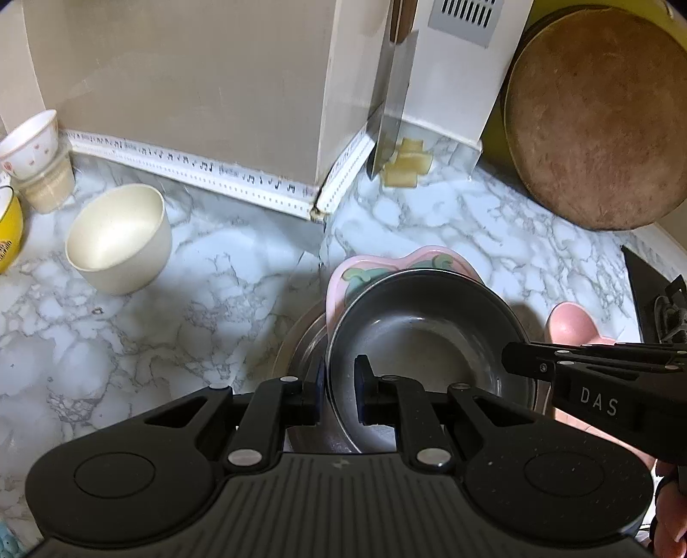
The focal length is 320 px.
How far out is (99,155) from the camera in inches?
11.98

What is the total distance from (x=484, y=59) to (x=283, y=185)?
307mm

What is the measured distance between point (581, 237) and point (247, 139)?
51.5 centimetres

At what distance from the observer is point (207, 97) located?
221mm

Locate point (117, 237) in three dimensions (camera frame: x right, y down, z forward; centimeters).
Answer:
(-24.7, -5.4, 29.2)

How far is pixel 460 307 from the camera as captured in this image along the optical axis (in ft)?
0.591

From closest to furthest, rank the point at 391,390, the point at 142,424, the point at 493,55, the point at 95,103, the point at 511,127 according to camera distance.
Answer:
the point at 142,424 < the point at 391,390 < the point at 95,103 < the point at 493,55 < the point at 511,127

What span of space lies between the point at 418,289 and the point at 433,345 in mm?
34

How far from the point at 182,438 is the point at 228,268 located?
0.256 metres

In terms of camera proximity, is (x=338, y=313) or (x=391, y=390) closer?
(x=391, y=390)

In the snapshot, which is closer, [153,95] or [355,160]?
[153,95]

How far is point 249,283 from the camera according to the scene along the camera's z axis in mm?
295

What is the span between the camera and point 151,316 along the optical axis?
261 mm

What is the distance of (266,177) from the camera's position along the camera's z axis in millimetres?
278

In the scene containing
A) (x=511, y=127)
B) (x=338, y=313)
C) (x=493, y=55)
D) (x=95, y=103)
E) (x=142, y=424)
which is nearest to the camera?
(x=142, y=424)

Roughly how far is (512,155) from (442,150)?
0.349 ft

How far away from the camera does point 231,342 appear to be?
0.261m

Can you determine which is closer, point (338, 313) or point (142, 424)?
point (142, 424)

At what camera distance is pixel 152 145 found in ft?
0.947

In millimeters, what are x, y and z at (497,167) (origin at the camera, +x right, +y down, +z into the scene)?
(272, -205, 481)

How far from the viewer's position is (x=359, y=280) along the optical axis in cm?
17.7

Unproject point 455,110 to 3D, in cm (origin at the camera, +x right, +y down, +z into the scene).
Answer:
(16.0, -24.3, 37.6)

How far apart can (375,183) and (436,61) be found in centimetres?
19.1
